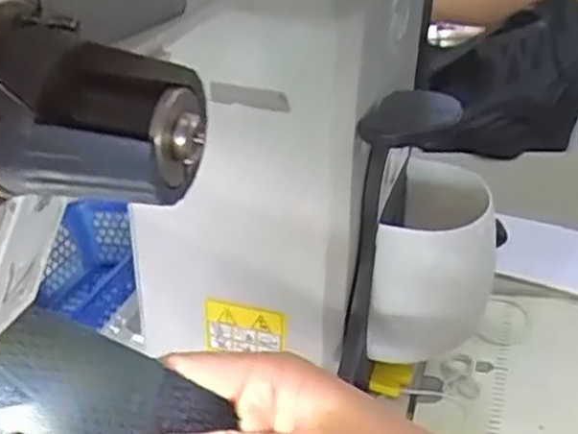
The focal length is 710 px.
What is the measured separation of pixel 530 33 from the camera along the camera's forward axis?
1.062 meters

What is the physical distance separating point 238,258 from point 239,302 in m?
0.032

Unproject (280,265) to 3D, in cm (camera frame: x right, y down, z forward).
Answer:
(-0.5, 2.6, 38.3)

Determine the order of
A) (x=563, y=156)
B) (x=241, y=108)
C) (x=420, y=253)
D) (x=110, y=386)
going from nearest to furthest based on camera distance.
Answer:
(x=110, y=386), (x=241, y=108), (x=420, y=253), (x=563, y=156)

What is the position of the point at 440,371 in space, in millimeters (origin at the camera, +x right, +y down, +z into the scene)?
(104, 105, 484)

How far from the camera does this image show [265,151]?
348 mm

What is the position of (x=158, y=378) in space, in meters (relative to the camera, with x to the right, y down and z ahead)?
(-0.042, 0.052, 0.227)

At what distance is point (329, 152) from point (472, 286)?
138 millimetres

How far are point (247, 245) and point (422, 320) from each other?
0.380 ft

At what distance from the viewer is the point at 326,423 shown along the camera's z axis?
0.724 feet

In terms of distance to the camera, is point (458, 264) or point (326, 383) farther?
point (458, 264)

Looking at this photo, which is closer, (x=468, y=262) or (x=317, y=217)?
(x=317, y=217)

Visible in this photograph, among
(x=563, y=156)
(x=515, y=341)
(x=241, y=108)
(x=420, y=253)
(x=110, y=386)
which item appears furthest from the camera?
(x=563, y=156)

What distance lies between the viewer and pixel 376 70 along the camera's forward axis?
45.1 cm

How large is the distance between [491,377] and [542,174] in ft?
1.408

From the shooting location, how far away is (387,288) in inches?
16.00

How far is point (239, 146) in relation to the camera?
350 millimetres

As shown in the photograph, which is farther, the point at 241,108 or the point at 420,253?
the point at 420,253

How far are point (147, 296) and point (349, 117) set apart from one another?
0.585ft

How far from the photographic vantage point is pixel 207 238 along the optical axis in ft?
1.264

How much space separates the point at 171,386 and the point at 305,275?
0.163m

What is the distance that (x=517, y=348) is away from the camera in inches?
19.95

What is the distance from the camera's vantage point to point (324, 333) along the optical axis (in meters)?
0.405
